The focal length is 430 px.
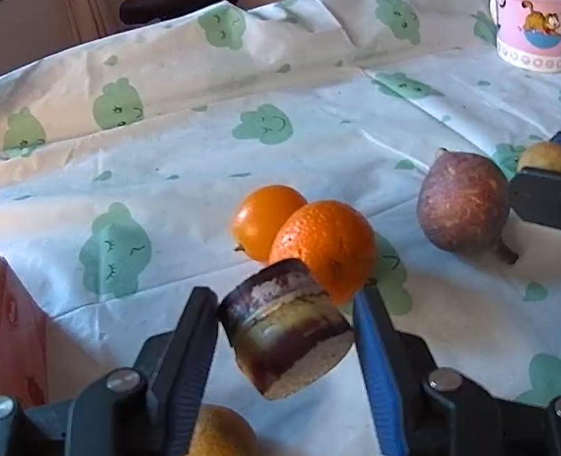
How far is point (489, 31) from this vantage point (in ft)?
1.320

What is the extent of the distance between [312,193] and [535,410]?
0.605ft

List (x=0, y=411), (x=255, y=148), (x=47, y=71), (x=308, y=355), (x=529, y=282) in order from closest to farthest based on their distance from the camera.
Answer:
(x=0, y=411)
(x=308, y=355)
(x=529, y=282)
(x=255, y=148)
(x=47, y=71)

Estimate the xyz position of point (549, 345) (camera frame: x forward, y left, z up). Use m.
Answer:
(0.149, -0.112, -0.052)

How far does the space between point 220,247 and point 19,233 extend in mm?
142

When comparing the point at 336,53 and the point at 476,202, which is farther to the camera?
the point at 336,53

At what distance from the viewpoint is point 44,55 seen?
1.709 meters

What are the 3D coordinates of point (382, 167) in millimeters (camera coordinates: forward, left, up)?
(254, -62, 36)

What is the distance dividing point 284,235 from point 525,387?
115mm

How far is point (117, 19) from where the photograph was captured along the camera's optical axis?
2.115 metres

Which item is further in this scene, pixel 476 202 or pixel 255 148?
pixel 255 148

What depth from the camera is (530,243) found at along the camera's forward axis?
0.191m

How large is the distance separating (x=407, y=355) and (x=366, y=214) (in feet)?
0.462

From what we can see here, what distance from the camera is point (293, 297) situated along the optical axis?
112 mm

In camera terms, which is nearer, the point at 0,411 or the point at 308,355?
the point at 0,411

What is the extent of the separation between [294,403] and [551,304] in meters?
0.120

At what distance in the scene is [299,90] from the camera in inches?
13.86

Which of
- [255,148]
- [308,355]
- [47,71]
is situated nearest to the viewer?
[308,355]

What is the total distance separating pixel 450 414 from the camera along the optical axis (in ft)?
0.232

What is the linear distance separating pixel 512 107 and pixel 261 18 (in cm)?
24.5

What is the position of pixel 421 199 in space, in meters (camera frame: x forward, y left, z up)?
(0.175, -0.060, 0.011)

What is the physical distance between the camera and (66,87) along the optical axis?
332 millimetres

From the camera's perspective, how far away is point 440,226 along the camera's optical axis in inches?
6.60
